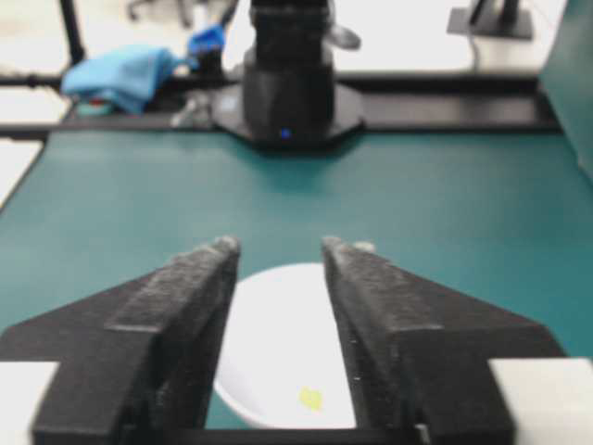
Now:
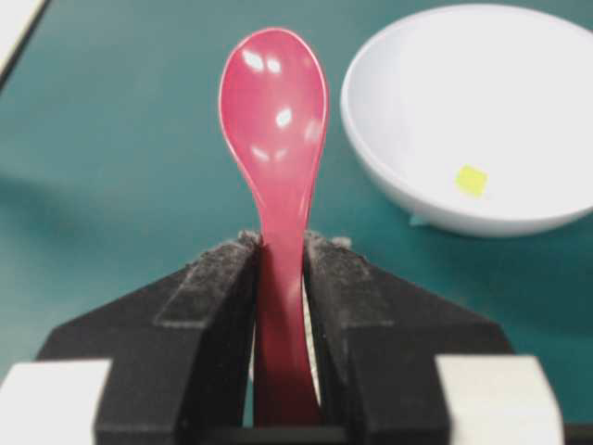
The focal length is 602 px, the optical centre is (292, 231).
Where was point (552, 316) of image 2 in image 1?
out of view
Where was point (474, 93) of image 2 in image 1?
[317, 322]
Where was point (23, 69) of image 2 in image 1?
out of view
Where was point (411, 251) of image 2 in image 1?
out of view
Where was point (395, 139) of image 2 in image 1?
[252, 364]
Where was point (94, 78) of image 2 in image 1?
[14, 314]
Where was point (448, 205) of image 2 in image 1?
[277, 423]
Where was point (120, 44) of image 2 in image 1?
[39, 284]
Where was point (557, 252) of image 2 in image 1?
out of view
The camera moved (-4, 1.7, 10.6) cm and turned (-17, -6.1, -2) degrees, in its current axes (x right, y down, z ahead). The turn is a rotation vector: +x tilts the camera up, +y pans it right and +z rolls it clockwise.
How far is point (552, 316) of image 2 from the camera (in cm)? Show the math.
Same point in image 1: out of view, so can't triangulate
Depth ≈ 30.7 cm
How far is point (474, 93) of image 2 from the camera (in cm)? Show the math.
Same point in image 1: (317, 322)
Lens distortion: small
Without the rotation = (317, 322) rotated by (17, 6.1, 2) degrees = (382, 144)
Parallax in x = 382 − 474 = -92 px
Pixels from centre = 382 − 292 = 90 px
Depth = (focal length × move right − pixels from centre × move ahead) ÷ parallax = (602 × (-4) − 90 × 10.6) ÷ (-92) = (-2408 − 954) ÷ (-92) = -3362 ÷ (-92) = 36.5 cm
